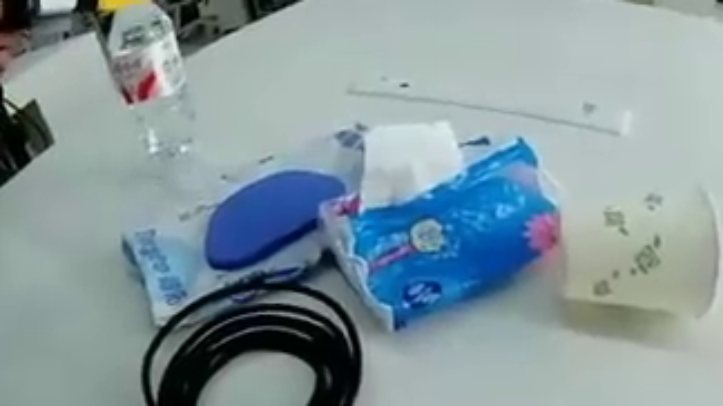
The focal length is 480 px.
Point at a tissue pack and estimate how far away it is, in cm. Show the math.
Position in the image: (429, 253)
Endpoints: (428, 190), (471, 295)
Size in pixels = √((471 - 428)² + (295 - 190)²) = 113 px
Real size ≈ 6.4 cm
Distance from the camera = focal length × real size / size in pixels = 480 × 6.4 / 113 = 27.2 cm
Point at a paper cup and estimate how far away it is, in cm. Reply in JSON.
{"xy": [643, 253], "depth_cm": 21.1}
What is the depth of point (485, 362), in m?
0.241
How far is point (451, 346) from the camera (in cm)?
25.1
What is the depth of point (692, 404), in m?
0.200
